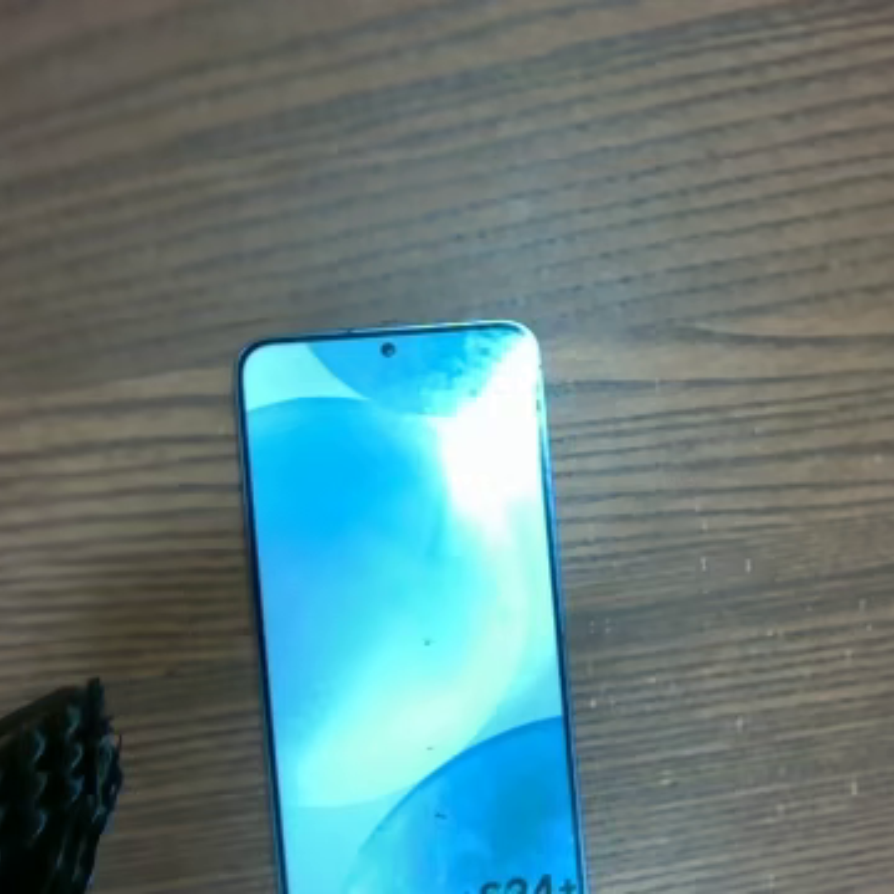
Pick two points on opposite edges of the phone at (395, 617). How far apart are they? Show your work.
Physical size: about 7.4 cm
Edges: (259, 629), (556, 604)
Size in pixels = sqrt((556 - 259)^2 + (629 - 604)^2) = 298 px
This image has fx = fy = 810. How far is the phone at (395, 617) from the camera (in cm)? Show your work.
Depth = focal length * physical size / size in pixels = 810 * 7.4 / 298 = 20.1 cm
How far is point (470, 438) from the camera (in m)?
0.21
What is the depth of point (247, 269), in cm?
20.5
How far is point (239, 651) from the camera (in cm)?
20.2
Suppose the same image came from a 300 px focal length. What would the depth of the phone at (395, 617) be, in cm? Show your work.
Depth = focal length * physical size / size in pixels = 300 * 7.4 / 298 = 7.4 cm
